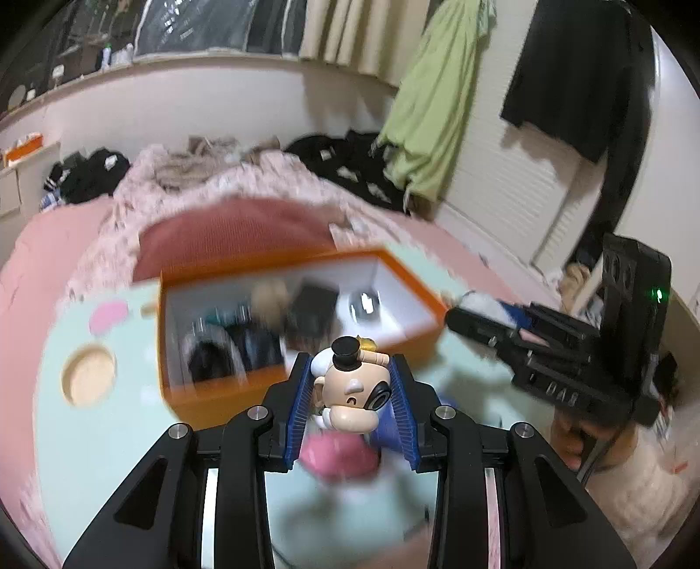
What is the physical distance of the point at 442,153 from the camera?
3.020 ft

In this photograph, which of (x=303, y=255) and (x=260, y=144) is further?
(x=260, y=144)

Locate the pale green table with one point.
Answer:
(110, 442)

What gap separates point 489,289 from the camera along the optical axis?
768 millimetres

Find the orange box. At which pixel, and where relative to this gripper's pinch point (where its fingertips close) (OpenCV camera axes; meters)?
[245,390], offset (-0.057, 0.019, 0.007)

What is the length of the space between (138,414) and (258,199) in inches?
15.16

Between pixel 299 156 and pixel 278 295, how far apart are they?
1.107 metres

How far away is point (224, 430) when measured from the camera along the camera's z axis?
0.214ft

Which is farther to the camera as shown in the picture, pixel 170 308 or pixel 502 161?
pixel 502 161

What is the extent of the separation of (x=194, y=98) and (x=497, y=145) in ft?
4.280

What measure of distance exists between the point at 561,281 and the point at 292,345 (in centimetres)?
89.7

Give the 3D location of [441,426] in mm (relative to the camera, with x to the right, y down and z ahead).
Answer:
(28, 39, 69)

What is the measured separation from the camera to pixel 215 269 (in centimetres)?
21.6

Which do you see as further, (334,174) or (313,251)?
(334,174)

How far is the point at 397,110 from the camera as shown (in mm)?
940

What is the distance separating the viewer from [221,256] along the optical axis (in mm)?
318

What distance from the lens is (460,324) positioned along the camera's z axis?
16.5 centimetres

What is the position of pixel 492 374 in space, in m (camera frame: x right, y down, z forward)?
(0.168, 0.091, 0.271)

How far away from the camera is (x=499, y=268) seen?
0.899 m
